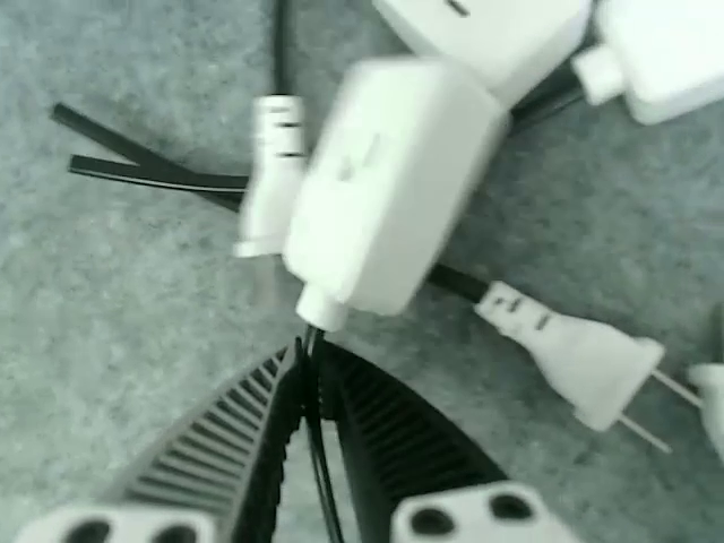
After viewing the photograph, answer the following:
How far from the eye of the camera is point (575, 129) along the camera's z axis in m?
0.128

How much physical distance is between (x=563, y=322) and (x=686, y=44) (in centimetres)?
6.3

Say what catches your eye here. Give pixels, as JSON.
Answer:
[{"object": "thin black cord", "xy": [322, 463]}]

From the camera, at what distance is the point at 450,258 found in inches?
5.25

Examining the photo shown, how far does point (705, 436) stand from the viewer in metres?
0.122

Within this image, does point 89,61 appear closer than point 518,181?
No

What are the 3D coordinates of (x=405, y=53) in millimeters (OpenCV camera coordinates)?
(12, -58, 136)

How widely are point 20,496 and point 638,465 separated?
179 millimetres

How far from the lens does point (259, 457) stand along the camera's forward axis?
0.088 metres

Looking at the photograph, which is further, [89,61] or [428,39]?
[89,61]

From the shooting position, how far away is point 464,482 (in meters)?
0.082

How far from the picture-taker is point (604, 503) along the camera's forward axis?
126 mm

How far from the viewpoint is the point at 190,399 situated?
148 millimetres

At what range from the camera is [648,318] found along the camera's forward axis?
12.4 centimetres

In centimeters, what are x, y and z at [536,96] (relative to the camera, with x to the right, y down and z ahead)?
(4.4, -4.4, 12.8)

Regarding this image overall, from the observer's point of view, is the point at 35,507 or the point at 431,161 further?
the point at 35,507

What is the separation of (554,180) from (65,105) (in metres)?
0.134

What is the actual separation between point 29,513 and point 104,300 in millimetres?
72
